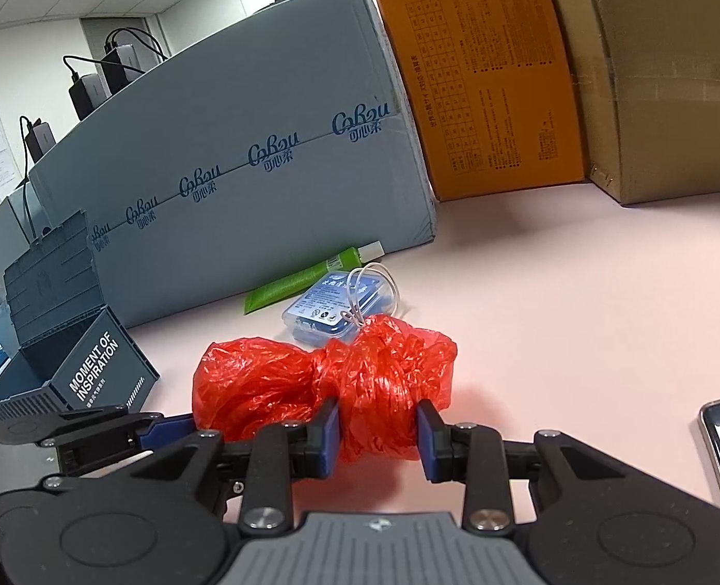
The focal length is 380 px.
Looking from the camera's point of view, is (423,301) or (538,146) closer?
(423,301)

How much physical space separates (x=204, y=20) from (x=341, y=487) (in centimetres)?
469.2

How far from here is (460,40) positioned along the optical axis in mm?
366

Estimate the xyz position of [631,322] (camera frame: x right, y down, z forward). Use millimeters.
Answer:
(188, 18, 217)

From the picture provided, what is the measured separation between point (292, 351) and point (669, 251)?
12.81 inches

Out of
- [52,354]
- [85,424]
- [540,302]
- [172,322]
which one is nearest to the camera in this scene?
[85,424]

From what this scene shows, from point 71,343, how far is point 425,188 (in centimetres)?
41.8

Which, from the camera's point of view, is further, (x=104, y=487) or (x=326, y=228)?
(x=326, y=228)

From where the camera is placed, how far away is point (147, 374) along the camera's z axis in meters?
0.342

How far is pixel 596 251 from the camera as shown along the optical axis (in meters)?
0.296

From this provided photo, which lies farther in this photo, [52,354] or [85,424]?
[52,354]

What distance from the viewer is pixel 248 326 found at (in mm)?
378

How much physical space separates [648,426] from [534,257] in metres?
0.196

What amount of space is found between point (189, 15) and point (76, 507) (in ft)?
15.907

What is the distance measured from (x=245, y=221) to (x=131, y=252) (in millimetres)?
166

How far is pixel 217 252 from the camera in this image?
1.351ft

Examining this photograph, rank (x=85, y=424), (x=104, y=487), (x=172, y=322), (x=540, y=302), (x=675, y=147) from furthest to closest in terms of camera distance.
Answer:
(x=172, y=322) → (x=675, y=147) → (x=540, y=302) → (x=85, y=424) → (x=104, y=487)

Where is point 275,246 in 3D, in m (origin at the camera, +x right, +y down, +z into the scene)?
(-0.091, -0.050, 0.405)

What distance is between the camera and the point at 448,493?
171mm

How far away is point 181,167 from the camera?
0.359 m

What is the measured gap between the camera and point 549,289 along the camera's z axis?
27.7 cm

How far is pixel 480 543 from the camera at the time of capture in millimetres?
48

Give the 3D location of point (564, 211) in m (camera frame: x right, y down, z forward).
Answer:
(0.223, -0.091, 0.372)
